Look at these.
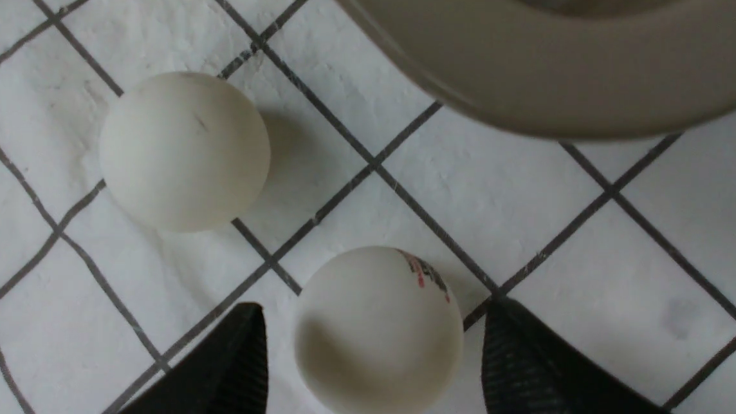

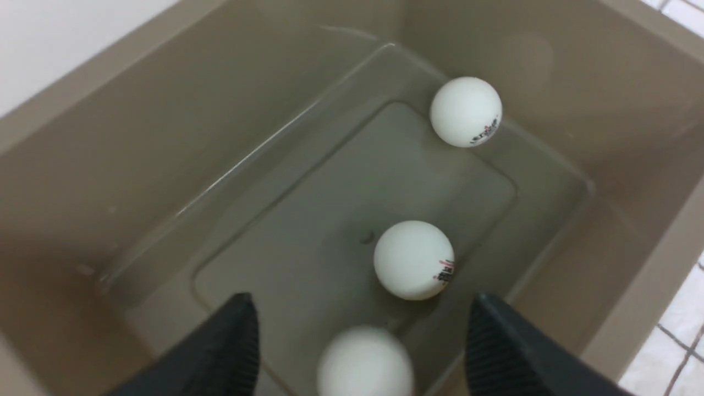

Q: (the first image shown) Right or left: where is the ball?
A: Left
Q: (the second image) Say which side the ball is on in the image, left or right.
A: Right
